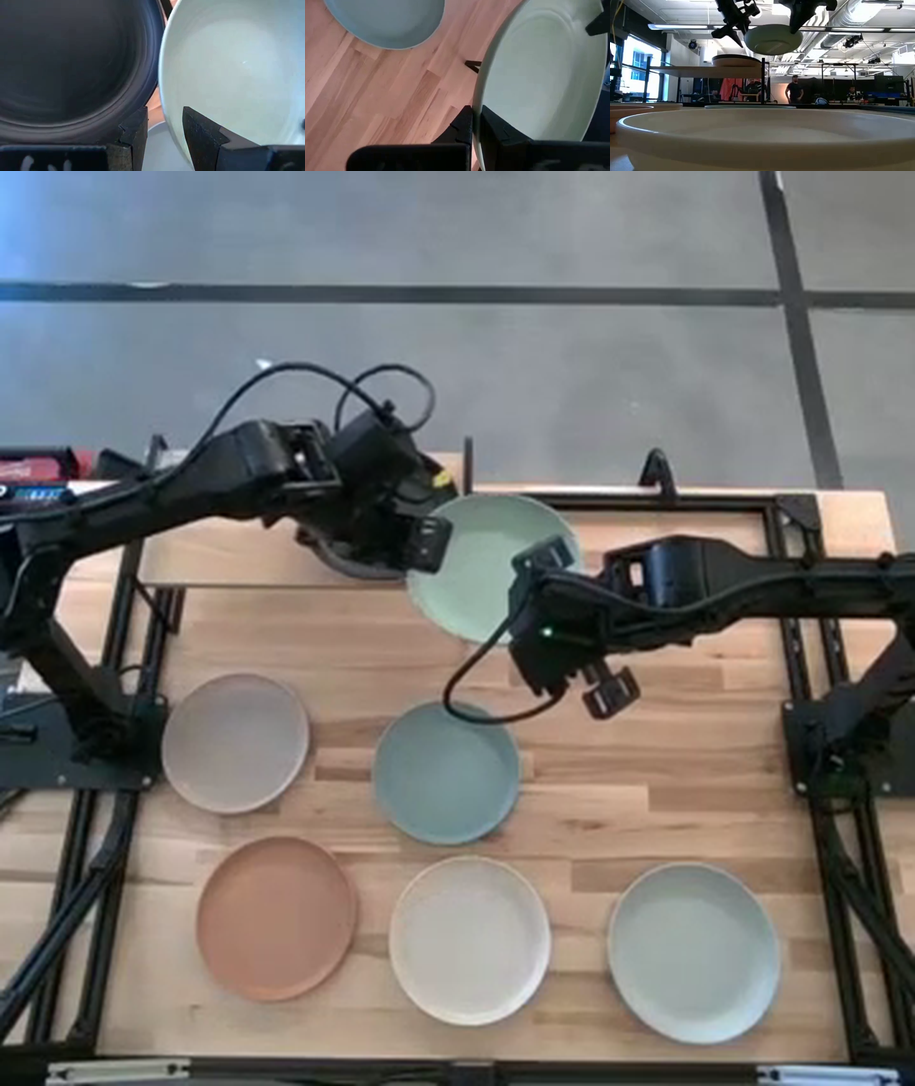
Q: In the image seen by the wrist camera, must the arm shift upward or downward to aim at the black plate @ x=72, y=62?
A: Needs to go up.
Q: Question for the scene: gripper goes 10 centimetres ahead in its facing direction — is the black plate @ x=72, y=62 still beyond it? Write 1 for yes and 0 for no.
A: 0
